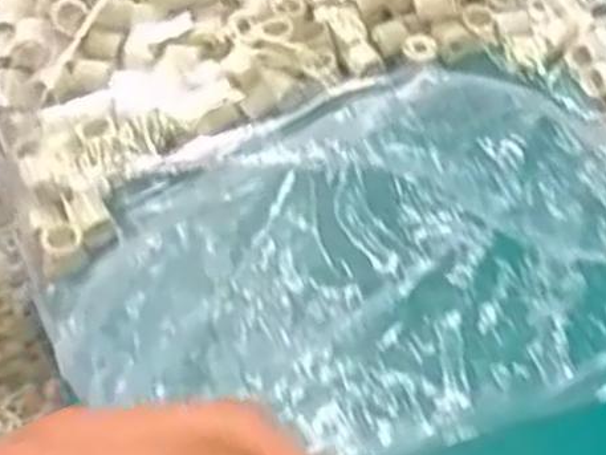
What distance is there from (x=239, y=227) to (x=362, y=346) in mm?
94

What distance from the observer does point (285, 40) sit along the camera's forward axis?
0.559m

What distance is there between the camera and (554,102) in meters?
0.553

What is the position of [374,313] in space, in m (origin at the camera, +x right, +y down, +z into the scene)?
(0.035, 0.041, 0.488)

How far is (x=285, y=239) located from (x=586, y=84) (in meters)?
0.198

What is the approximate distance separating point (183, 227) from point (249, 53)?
109mm

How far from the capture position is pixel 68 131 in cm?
50.2

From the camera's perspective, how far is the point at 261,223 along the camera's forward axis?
0.524 meters

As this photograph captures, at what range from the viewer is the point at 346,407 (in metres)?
0.457

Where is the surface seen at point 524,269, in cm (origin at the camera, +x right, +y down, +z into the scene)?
(11.0, 2.1, 50.0)

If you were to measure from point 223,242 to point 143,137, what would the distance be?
6.5 cm

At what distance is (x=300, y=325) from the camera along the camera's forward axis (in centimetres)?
48.5

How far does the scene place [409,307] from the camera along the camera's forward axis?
1.599 feet

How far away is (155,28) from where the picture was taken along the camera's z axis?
54.0 centimetres

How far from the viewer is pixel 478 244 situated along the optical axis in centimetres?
50.6

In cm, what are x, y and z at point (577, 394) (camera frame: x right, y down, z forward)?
(12.4, 7.5, 45.4)
